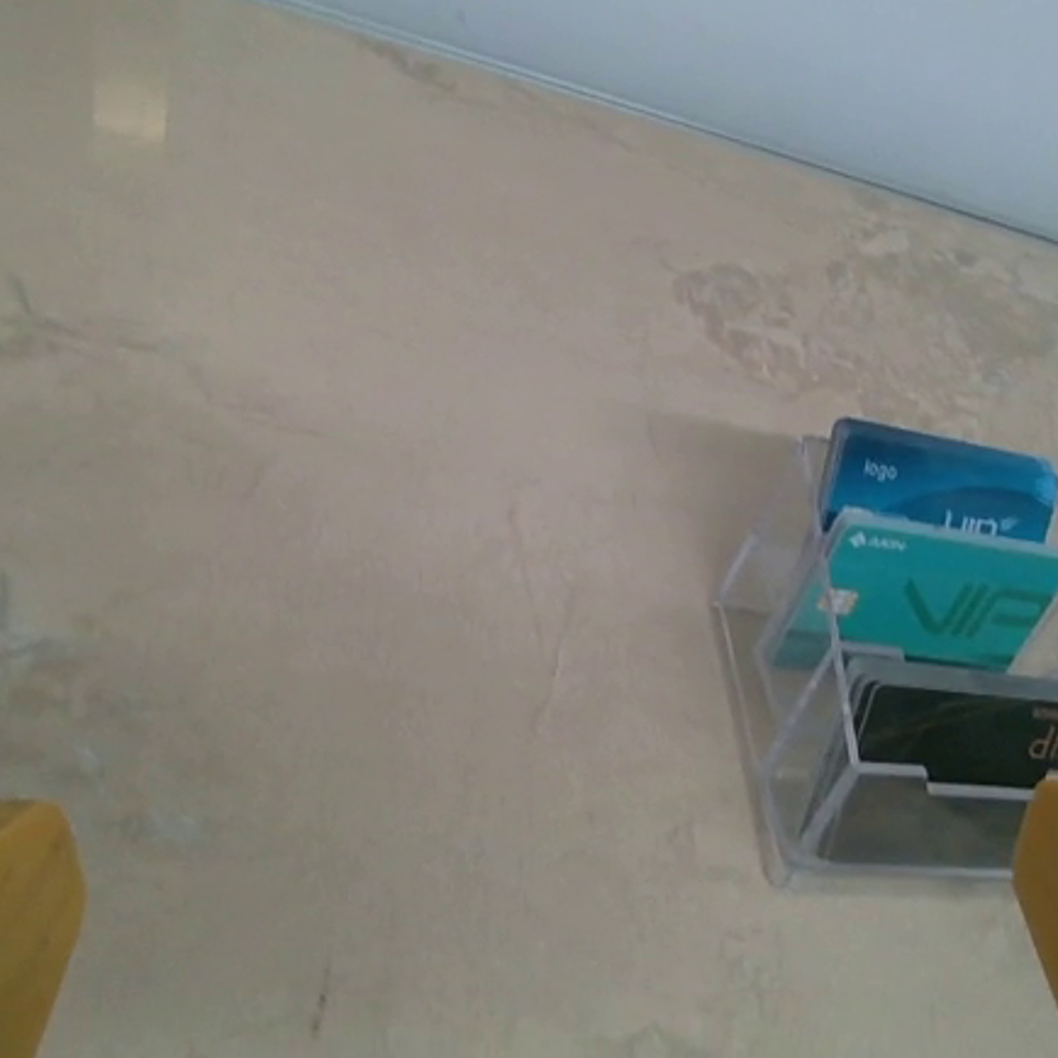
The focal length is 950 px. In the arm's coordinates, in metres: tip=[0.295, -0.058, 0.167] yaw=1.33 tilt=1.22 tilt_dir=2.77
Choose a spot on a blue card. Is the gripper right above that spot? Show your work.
Blue card: pixel (893, 471)
Where the gripper would land: below the image
Error right in the image ≈ 0.144 m
Error up in the image ≈ 0.163 m
Image right, in the arm's axes = (cos(yaw), sin(yaw)) = (cos(1.33), sin(1.33)) = (0.238, 0.971)
Image up, in the arm's axes = (-sin(yaw), cos(yaw)) = (-0.971, 0.238)
Move = error right · image right + error up · image up = 0.144 · (0.238, 0.971) + 0.163 · (-0.971, 0.238) = (-0.124, 0.179) m
Goal = tip + move = (0.295, -0.058) + (-0.124, 0.179) = (0.171, 0.121) m
Length of the move = √((-0.124)² + 0.179²) = 0.218 m
Lined up (within 0.02 m)? 0.218 ≥ 0.02, so no
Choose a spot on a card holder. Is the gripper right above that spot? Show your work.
Card holder: pixel (839, 808)
Where the gripper would land: below the image
Error right in the image ≈ 0.129 m
Error up in the image ≈ 0.071 m
Image right, in the arm's axes = (cos(yaw), sin(yaw)) = (cos(1.33), sin(1.33)) = (0.238, 0.971)
Image up, in the arm's axes = (-sin(yaw), cos(yaw)) = (-0.971, 0.238)
Move = error right · image right + error up · image up = 0.129 · (0.238, 0.971) + 0.071 · (-0.971, 0.238) = (-0.038, 0.142) m
Goal = tip + move = (0.295, -0.058) + (-0.038, 0.142) = (0.257, 0.084) m
Length of the move = √((-0.038)² + 0.142²) = 0.147 m
Lined up (within 0.02 m)? 0.147 ≥ 0.02, so no
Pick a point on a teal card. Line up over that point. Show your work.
Teal card: pixel (937, 593)
Where the gripper would land: below the image
Error right in the image ≈ 0.162 m
Error up in the image ≈ 0.132 m
Image right, in the arm's axes = (cos(yaw), sin(yaw)) = (cos(1.33), sin(1.33)) = (0.238, 0.971)
Image up, in the arm's axes = (-sin(yaw), cos(yaw)) = (-0.971, 0.238)
Move = error right · image right + error up · image up = 0.162 · (0.238, 0.971) + 0.132 · (-0.971, 0.238) = (-0.090, 0.189) m
Goal = tip + move = (0.295, -0.058) + (-0.090, 0.189) = (0.205, 0.131) m
Length of the move = √((-0.090)² + 0.189²) = 0.209 m
Lined up to begin with (within 0.02 m)? 0.209 ≥ 0.02, so no
